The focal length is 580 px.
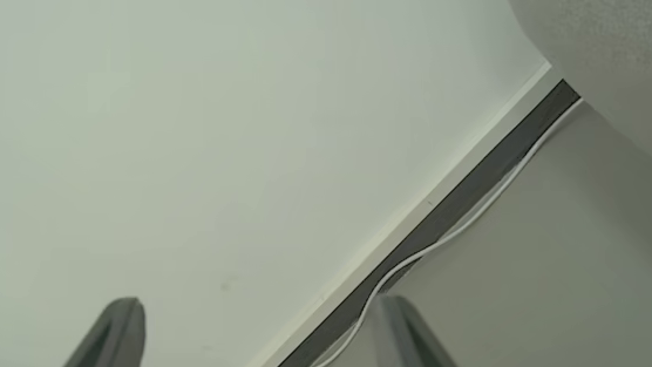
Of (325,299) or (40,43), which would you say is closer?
(40,43)

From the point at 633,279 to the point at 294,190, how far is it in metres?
0.346

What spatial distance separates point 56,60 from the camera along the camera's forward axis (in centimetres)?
55.5

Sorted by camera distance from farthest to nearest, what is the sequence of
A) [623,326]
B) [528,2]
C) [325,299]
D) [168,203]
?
[325,299] → [168,203] → [623,326] → [528,2]

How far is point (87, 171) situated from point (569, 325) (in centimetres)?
51.0

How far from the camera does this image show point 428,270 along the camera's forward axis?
0.734 meters

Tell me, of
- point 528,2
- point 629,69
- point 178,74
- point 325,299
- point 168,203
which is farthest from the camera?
point 325,299

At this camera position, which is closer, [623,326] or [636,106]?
[636,106]

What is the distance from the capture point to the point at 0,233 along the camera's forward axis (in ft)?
2.062

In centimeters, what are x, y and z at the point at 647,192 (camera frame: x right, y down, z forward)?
(28.8, 1.2, 57.1)

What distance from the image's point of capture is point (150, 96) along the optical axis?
0.595 meters

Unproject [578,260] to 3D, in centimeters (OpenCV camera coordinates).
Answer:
(24.0, 7.6, 58.8)

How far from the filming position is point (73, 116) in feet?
1.924

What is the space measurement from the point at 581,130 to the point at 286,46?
324 millimetres

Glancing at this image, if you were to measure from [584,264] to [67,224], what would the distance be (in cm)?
54.5

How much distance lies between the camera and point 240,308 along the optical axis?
761 mm

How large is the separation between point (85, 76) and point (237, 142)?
172 millimetres

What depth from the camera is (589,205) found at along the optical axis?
0.610 m

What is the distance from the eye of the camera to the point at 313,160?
2.209 feet

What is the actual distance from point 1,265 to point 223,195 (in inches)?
11.21

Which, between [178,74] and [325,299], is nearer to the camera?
[178,74]

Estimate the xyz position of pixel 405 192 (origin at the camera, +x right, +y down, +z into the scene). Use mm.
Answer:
(94, 14, 722)

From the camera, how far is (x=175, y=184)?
0.650 meters
